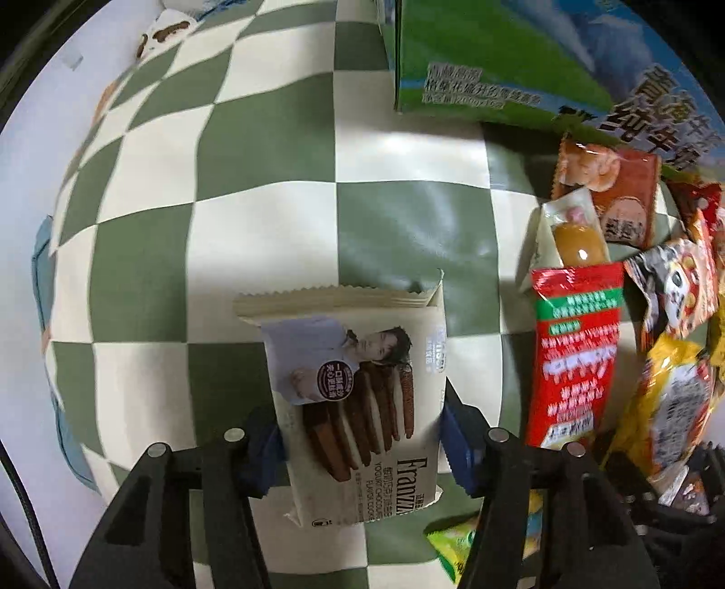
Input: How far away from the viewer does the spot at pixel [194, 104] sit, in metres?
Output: 0.129 metres
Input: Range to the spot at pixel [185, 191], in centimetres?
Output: 12.5 centimetres
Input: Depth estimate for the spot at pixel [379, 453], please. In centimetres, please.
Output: 8.8 centimetres
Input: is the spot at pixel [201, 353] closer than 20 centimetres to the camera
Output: yes
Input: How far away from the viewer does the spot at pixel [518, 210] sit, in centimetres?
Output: 13.0 centimetres
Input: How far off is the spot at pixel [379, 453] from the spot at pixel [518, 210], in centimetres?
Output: 13.7 centimetres
